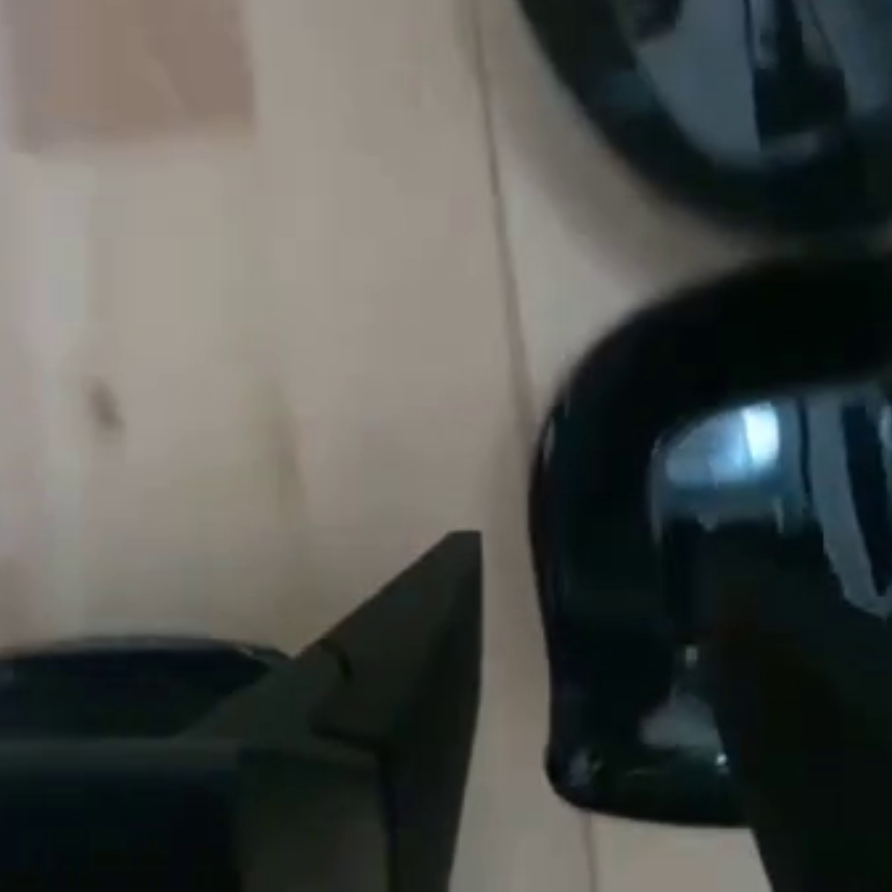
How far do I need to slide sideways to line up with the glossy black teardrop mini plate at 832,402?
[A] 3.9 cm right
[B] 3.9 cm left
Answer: A
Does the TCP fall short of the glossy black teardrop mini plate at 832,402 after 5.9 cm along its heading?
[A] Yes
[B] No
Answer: B
